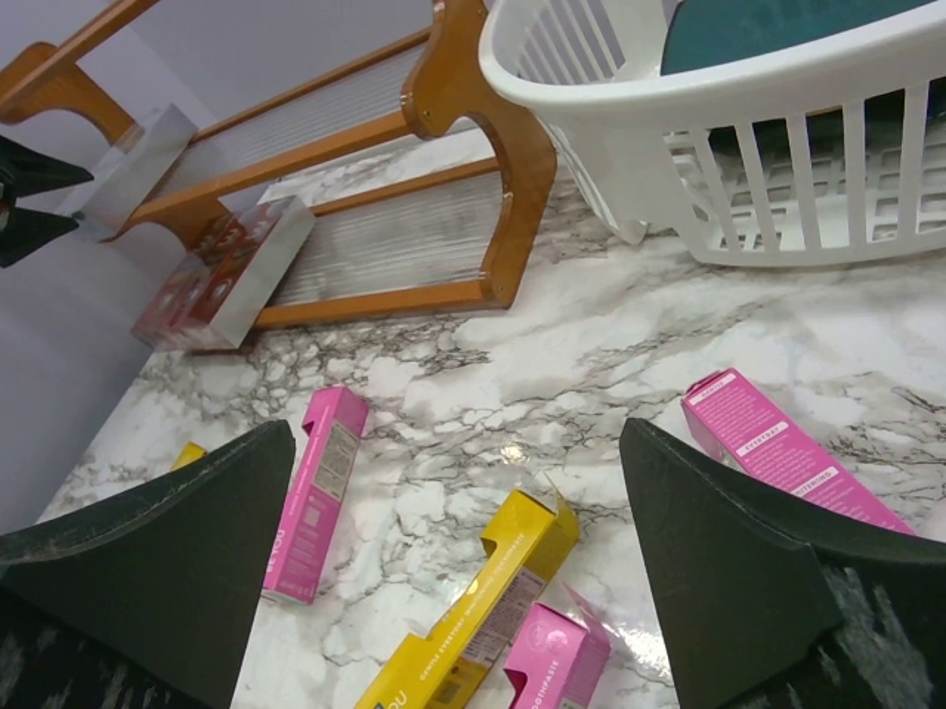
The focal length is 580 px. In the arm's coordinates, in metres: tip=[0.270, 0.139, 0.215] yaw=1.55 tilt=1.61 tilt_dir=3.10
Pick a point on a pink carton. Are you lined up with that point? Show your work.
Pink carton: at (336, 414)
Where the gripper would land if lowered vertically: (664, 642)
Error right in the image ≈ -0.203 m
Error up in the image ≈ 0.186 m
Image right, in the arm's axes = (cos(yaw), sin(yaw)) = (cos(1.55), sin(1.55)) = (0.021, 1.000)
Image up, in the arm's axes = (-sin(yaw), cos(yaw)) = (-1.000, 0.021)
Move = error right × image right + error up × image up = -0.203 × (0.021, 1.000) + 0.186 × (-1.000, 0.021) = (-0.190, -0.199) m
Goal = tip + move = (0.270, 0.139) + (-0.190, -0.199) = (0.080, -0.060) m
Distance to move = √((-0.190)² + (-0.199)²) = 0.275 m
Lined up (within 0.02 m)? 0.275 ≥ 0.02, so no
